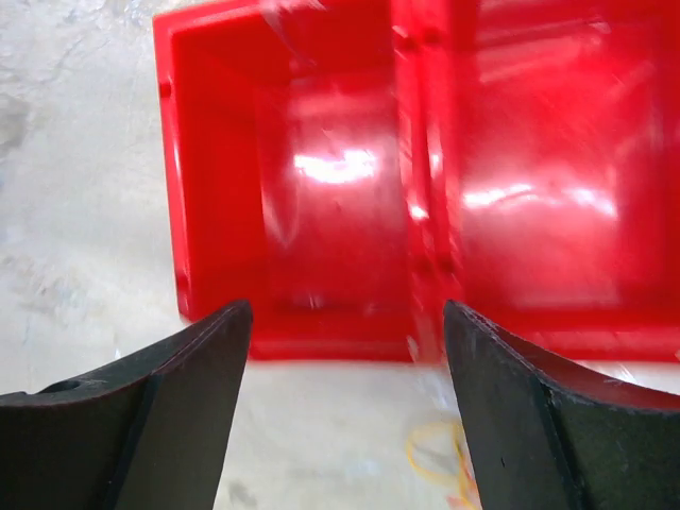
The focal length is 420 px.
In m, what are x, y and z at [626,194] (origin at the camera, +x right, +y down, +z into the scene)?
(0.145, -0.035, 0.215)

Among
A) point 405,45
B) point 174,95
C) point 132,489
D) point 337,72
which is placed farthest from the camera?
point 337,72

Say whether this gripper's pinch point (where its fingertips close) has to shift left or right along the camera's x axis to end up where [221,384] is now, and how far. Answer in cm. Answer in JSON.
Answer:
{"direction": "left", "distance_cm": 3.4}

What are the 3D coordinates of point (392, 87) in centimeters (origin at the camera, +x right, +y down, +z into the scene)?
(2.6, -10.1, 24.1)

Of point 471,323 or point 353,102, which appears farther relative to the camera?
point 353,102

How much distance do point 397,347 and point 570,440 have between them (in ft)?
0.43

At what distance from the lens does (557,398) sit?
6.8cm

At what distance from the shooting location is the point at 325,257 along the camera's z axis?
0.26m

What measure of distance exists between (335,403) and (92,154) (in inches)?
9.70

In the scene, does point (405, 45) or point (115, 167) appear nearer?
point (405, 45)

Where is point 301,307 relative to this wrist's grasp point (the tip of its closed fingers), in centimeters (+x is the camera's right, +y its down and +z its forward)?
(-2.9, 1.1, 11.8)

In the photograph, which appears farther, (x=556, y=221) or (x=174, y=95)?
(x=556, y=221)

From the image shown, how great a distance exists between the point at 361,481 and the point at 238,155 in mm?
217

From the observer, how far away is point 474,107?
231 millimetres

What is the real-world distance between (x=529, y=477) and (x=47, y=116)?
37.7 cm

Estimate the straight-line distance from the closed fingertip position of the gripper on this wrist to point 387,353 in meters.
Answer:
0.06

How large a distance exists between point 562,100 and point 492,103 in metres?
0.04

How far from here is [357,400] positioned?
263 mm

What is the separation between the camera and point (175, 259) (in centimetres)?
20.6

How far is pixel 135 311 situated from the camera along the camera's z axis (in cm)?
30.1

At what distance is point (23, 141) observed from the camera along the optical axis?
315 millimetres

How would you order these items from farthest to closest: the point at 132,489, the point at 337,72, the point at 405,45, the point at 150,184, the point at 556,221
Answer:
the point at 150,184 → the point at 337,72 → the point at 556,221 → the point at 405,45 → the point at 132,489

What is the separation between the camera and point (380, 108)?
0.24 meters

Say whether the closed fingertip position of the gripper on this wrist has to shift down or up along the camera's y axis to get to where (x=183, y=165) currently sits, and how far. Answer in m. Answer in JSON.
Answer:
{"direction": "up", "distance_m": 0.065}

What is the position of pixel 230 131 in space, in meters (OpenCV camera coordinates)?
(-0.067, -0.074, 0.237)

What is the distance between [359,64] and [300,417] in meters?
0.22

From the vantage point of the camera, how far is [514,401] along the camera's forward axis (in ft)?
0.28
